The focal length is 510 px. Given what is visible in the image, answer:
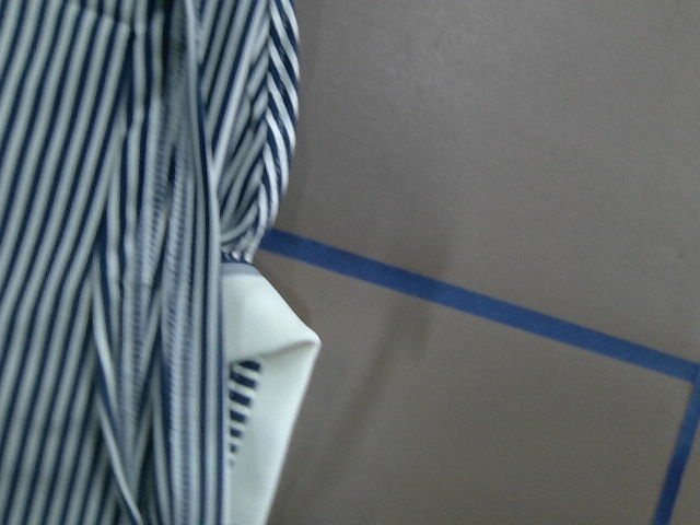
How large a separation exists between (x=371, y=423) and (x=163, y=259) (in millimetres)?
108

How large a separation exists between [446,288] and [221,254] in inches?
3.77

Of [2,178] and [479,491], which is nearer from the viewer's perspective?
[2,178]

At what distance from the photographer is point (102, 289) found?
18.0 cm

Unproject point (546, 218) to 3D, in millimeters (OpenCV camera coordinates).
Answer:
(87, -19, 227)

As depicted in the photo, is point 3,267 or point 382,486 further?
point 382,486

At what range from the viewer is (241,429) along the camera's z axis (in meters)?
0.194

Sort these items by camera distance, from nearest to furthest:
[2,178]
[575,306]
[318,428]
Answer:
1. [2,178]
2. [318,428]
3. [575,306]

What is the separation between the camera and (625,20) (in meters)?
0.230

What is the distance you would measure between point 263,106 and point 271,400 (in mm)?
111

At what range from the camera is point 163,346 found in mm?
182

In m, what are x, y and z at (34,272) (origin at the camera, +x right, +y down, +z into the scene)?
(-0.112, 0.004, 0.179)

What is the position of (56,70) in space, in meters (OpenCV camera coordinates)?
(-0.104, -0.067, 0.177)

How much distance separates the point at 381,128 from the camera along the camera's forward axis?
0.208 meters

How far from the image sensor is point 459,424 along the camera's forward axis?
22.4cm

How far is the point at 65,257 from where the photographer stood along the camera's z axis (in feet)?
0.591

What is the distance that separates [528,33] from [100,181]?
0.610 feet

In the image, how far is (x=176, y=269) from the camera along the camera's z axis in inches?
7.16

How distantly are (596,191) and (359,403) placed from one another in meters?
0.144

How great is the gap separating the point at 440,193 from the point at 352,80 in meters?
0.059

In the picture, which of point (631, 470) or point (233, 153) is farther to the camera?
point (631, 470)

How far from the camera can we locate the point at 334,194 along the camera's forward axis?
0.205 m

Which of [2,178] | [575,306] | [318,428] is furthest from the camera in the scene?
[575,306]
